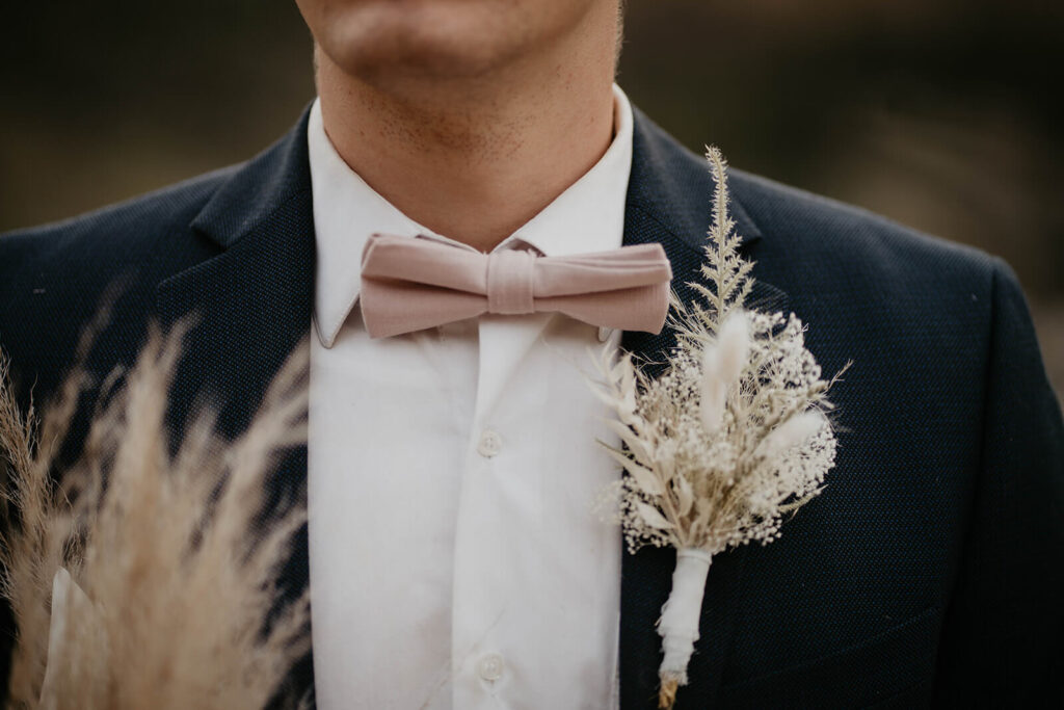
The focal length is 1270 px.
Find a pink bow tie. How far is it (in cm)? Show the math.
Pixel: (507, 285)
Edge pixels: (363, 283), (667, 287)
Size in pixels = sqrt((667 - 363)**2 + (287 - 283)**2) = 304 px
Physical size ~ 11.6 cm
Distance = focal length * physical size / size in pixels = 1270 * 11.6 / 304 = 48.5 cm
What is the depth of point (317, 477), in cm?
50.4
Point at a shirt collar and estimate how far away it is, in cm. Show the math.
Pixel: (373, 212)
Edge pixels: (316, 237), (626, 192)
Size in pixels = sqrt((626 - 316)**2 + (237 - 192)**2) = 313 px
Physical size ~ 13.1 cm
Distance = focal length * physical size / size in pixels = 1270 * 13.1 / 313 = 53.2 cm
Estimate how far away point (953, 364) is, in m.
0.537
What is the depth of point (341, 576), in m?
0.494
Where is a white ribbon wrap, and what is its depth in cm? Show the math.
Pixel: (683, 612)
Edge pixels: (671, 678), (694, 548)
Size in pixels = sqrt((694 - 671)**2 + (678 - 548)**2) = 132 px
Physical size ~ 4.7 cm
Distance = focal length * physical size / size in pixels = 1270 * 4.7 / 132 = 45.2 cm
